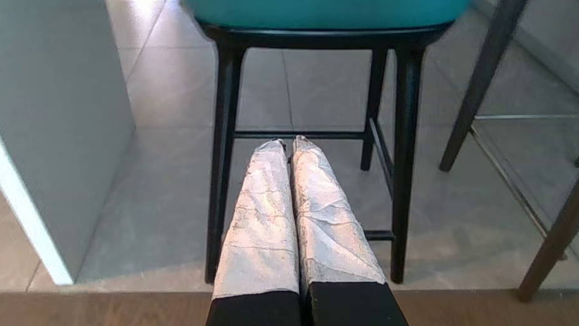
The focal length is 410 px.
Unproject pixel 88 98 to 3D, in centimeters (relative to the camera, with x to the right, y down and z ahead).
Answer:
(-48.5, -15.5, 95.2)

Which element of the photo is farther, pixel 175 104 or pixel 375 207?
pixel 175 104

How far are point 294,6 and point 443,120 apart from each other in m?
1.054

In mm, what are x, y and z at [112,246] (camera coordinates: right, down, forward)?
(-424, 199, 941)

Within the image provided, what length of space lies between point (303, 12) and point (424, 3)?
146 millimetres

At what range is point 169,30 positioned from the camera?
6.465 ft

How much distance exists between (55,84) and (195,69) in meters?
0.908

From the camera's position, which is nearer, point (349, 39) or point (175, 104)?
point (349, 39)

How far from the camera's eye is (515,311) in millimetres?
881

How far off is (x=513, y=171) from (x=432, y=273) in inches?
19.23

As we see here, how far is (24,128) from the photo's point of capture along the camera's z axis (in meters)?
0.667

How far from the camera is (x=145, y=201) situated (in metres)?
1.066

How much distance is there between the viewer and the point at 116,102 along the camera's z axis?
1.153 m

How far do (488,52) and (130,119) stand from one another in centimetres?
101.7

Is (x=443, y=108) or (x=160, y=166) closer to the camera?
(x=160, y=166)

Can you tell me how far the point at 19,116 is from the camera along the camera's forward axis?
0.654 m

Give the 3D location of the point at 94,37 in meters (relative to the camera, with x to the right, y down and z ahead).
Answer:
(-0.487, -0.312, 0.987)

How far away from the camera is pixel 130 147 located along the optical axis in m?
1.250

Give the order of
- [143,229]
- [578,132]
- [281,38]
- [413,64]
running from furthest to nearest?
1. [578,132]
2. [143,229]
3. [413,64]
4. [281,38]

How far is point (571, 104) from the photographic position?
154.4 cm

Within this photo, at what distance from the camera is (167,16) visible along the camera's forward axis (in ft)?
6.945

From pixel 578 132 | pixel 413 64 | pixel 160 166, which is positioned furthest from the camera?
pixel 578 132

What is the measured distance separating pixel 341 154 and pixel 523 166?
0.524m
